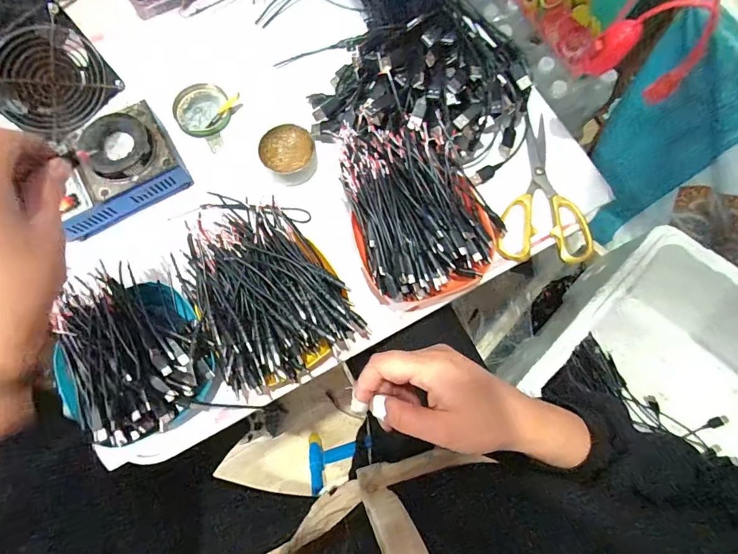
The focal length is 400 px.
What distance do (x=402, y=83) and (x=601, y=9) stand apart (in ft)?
1.717

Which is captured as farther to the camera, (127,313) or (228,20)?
(228,20)

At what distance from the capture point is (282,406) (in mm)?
855

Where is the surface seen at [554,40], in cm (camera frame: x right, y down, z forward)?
(36.7, -46.8, 78.2)

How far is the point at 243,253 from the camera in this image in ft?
1.228

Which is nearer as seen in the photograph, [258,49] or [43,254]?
[43,254]

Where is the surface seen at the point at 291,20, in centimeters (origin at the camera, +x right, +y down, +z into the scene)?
(-10.0, -32.9, 50.7)

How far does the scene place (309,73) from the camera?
49.0cm

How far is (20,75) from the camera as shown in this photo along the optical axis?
40.0cm

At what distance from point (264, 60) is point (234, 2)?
0.086 metres

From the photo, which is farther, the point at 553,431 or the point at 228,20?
the point at 228,20

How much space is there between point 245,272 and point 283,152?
0.155 metres

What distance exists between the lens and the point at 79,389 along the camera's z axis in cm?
34.7

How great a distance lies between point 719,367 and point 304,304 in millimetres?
782

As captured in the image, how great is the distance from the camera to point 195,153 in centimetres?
46.4

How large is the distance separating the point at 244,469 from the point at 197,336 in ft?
2.039

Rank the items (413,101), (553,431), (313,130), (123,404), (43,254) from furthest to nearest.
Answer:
1. (313,130)
2. (413,101)
3. (123,404)
4. (553,431)
5. (43,254)

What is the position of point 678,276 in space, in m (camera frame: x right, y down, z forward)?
(0.488, -0.001, 0.624)

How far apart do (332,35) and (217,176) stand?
23.5 cm

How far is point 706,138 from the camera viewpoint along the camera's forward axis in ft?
1.857

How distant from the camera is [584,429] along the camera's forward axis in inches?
11.68

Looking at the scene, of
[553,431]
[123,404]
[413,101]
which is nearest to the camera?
[553,431]

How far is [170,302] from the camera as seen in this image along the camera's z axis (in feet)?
1.273
